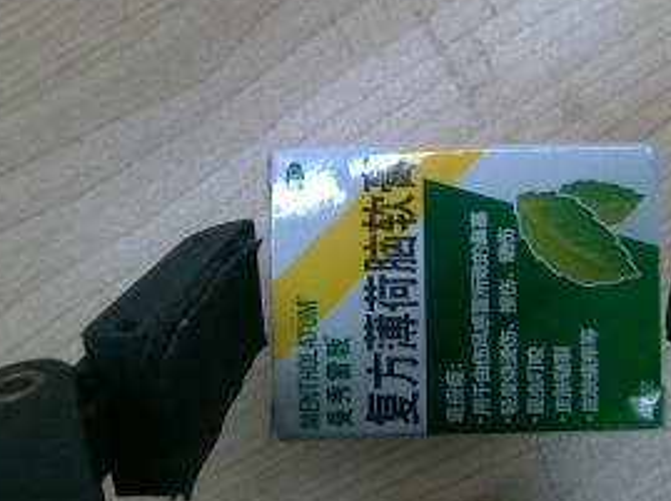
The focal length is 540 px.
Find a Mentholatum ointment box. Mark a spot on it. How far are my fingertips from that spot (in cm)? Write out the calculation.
Where the fingertips would meet: pixel (458, 250), depth: about 11.2 cm
Mentholatum ointment box: pixel (465, 257), depth: about 8.0 cm
Forward = object depth - fingertip depth = 8.0 - 11.2 = -3.2 cm
Right of the fingertips: about -0.2 cm
Down from the fingertips: about -0.1 cm
Distance = sqrt(forward^2 + right^2 + down^2) = sqrt((-3.2)^2 + (-0.2)^2 + (-0.1)^2) = 3.2 cm
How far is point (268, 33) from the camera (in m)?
0.13
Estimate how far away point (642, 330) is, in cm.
8.0
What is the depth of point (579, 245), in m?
0.08
